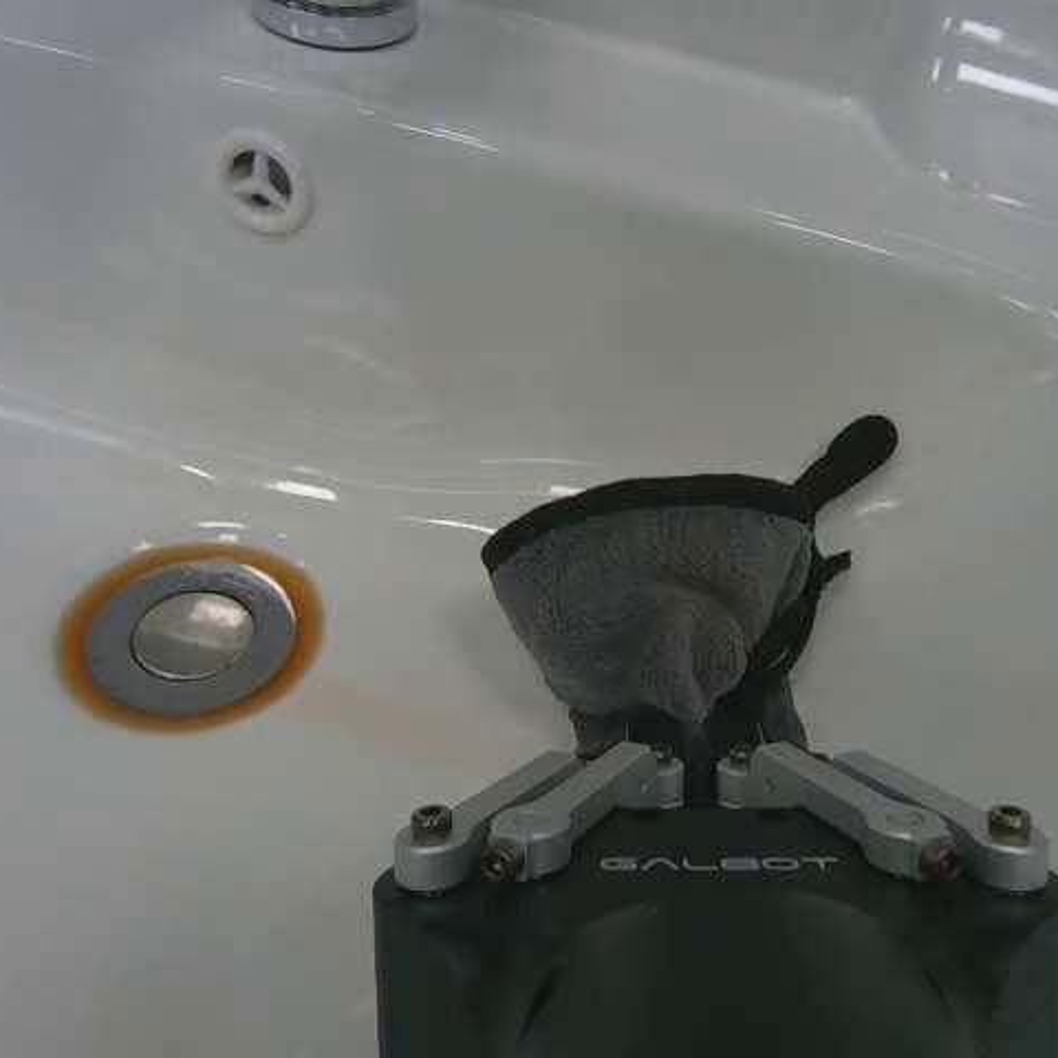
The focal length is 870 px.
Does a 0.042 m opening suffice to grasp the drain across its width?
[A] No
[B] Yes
A
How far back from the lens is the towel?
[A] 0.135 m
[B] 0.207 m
B
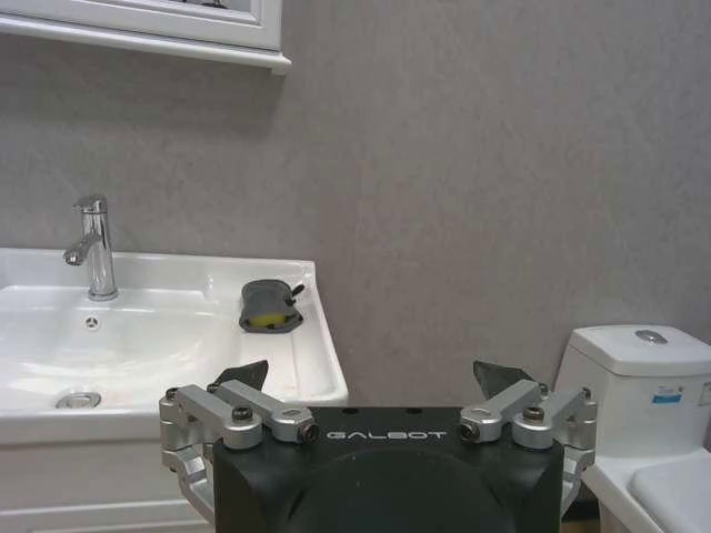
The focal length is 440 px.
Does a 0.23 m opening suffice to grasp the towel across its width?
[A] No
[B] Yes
B
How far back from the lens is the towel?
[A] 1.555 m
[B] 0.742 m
B
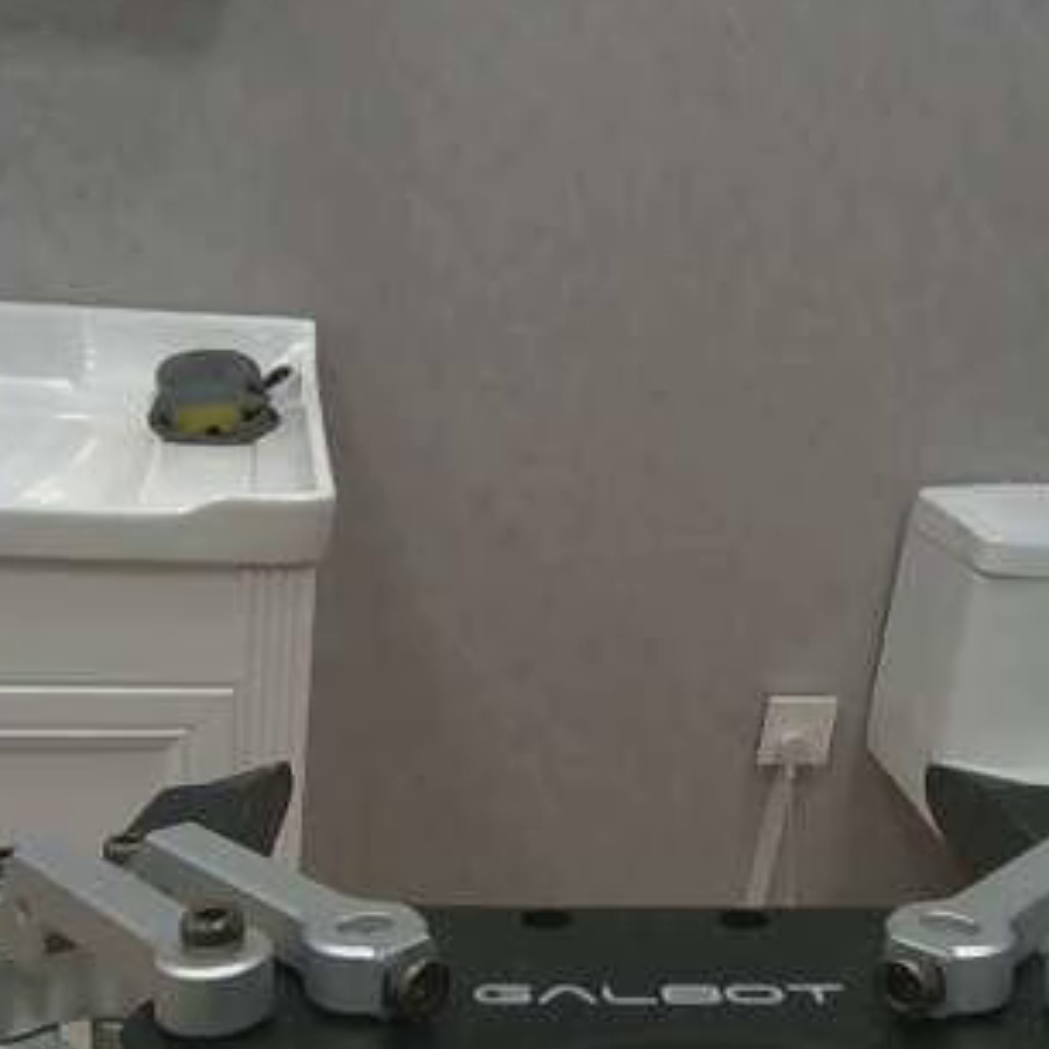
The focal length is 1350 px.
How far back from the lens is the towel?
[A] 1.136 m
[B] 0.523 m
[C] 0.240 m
A
